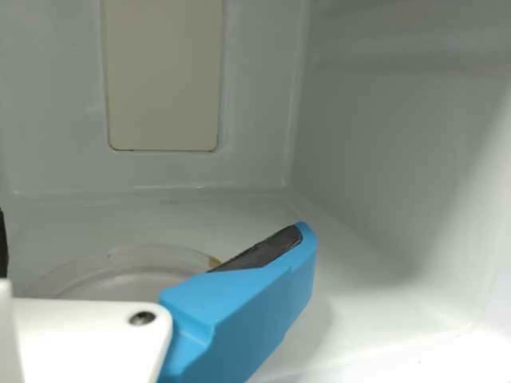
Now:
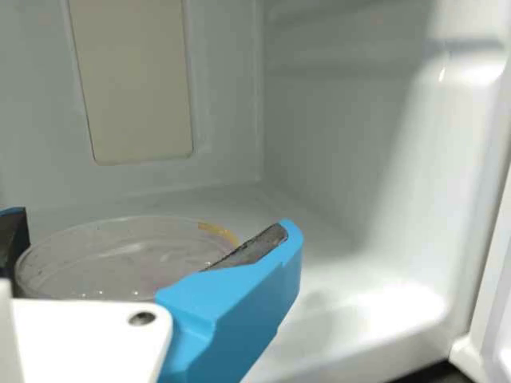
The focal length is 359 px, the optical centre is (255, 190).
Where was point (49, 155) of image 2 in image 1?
[58, 136]
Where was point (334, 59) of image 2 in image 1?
[399, 51]
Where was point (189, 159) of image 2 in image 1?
[211, 155]
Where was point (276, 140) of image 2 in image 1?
[310, 144]
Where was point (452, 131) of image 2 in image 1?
out of view
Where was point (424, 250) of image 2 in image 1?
[507, 287]
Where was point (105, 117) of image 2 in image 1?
[125, 99]
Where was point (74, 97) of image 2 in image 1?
[93, 73]
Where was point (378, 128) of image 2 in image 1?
[453, 132]
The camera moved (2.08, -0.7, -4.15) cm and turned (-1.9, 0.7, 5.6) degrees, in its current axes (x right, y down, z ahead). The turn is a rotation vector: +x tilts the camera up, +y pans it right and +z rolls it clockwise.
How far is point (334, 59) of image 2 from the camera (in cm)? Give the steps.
Match in image 1: (399, 51)
Lens distortion: small
With the camera's turn undone = (399, 51) rotated by (1.9, -0.7, -5.6) degrees = (381, 24)
Parallax in x = 381 − 334 = 47 px
Pixels from centre = 381 − 255 = 126 px
Depth = (focal length × move right − pixels from centre × move ahead) / parallax = (359 × 2.08 − 126 × (-4.15)) / 47 = (746.72 − (-522.9)) / 47 = 1269.62 / 47 = 27.0 cm
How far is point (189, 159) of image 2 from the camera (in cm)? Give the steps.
Match in image 1: (211, 155)
Lens distortion: small
With the camera's turn undone = (211, 155) rotated by (1.9, -0.7, -5.6) degrees = (203, 148)
Parallax in x = 203 − 189 = 14 px
Pixels from centre = 203 − 255 = -52 px
Depth = (focal length × move right − pixels from centre × move ahead) / parallax = (359 × 2.08 − (-52) × (-4.15)) / 14 = (746.72 − 215.8) / 14 = 530.92 / 14 = 37.9 cm
